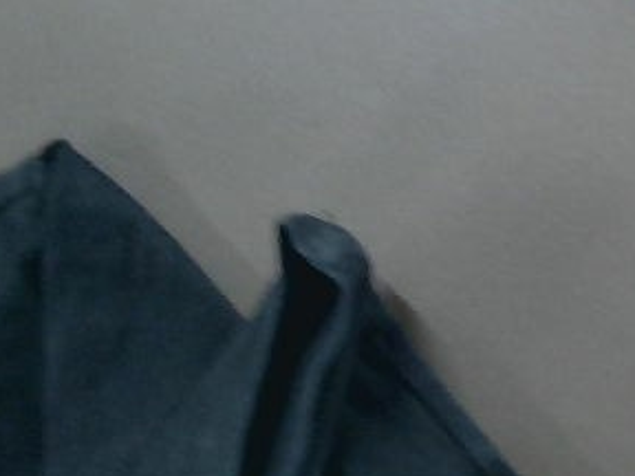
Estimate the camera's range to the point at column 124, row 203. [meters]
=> 0.274 meters
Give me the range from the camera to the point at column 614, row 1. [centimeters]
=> 24.6 centimeters
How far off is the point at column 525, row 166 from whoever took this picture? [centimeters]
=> 24.8 centimeters
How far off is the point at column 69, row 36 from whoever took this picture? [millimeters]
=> 292 millimeters
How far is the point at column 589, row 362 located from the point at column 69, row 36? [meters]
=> 0.166 meters
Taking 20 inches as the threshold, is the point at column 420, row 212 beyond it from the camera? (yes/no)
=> no
